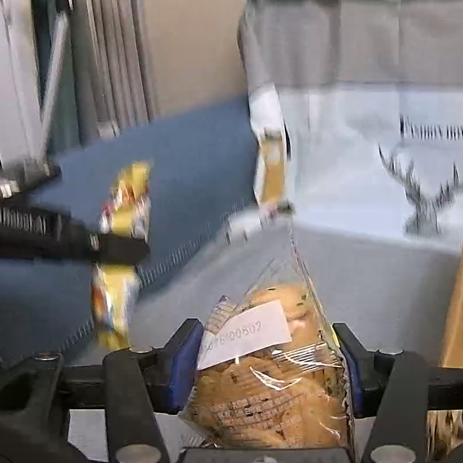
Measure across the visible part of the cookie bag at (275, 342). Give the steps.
Real size ≈ 3.8 cm
Edge pixels: (201, 344), (335, 341)
Apparent size = sqrt((335 - 201)^2 + (344 - 341)^2) = 134 px
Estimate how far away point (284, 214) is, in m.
0.698
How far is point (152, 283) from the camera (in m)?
0.488
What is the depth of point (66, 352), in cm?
37.1
